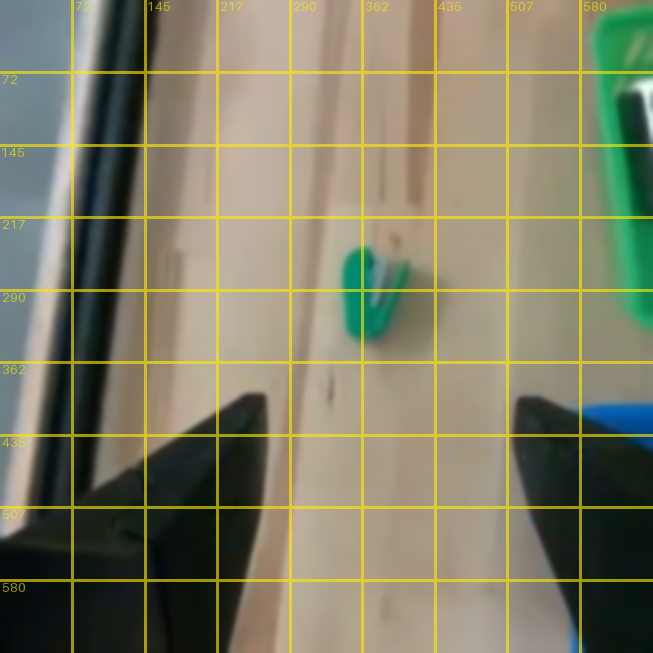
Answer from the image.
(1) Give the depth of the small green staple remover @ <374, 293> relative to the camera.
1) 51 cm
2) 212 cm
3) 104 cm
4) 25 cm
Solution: 4
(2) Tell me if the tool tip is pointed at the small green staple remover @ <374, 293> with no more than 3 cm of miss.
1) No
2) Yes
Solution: 2
